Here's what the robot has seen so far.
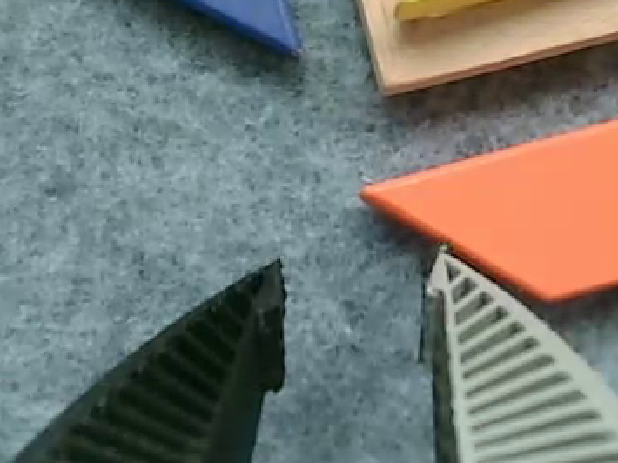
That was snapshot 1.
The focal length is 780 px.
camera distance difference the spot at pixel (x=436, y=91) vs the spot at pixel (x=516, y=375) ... 38 mm.
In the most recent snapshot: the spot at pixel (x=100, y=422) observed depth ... 91 mm.
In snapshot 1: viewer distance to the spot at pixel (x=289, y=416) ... 135 mm.
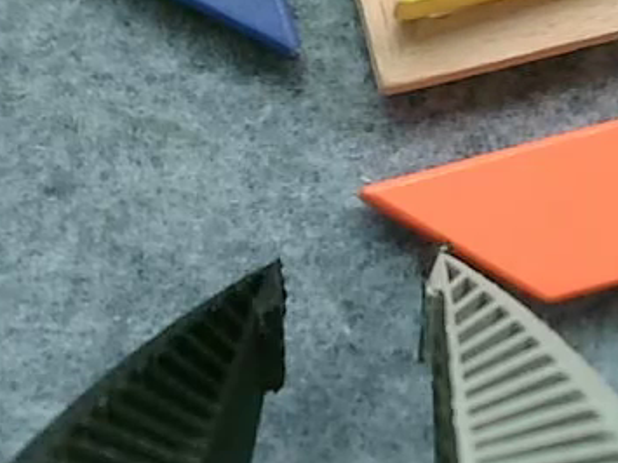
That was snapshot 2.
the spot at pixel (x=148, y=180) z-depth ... 136 mm.
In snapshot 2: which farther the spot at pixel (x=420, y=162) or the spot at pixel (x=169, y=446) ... The spot at pixel (x=420, y=162).
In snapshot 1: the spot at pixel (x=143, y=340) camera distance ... 136 mm.
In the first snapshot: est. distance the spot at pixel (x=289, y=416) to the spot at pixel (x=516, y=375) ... 50 mm.
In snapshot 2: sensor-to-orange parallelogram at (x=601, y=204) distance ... 123 mm.
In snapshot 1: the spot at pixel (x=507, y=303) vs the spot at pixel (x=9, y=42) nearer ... The spot at pixel (x=507, y=303).
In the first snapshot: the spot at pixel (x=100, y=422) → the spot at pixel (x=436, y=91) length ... 77 mm.
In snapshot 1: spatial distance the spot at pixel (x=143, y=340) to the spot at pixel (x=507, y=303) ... 63 mm.
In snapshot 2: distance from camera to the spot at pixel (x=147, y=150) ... 136 mm.
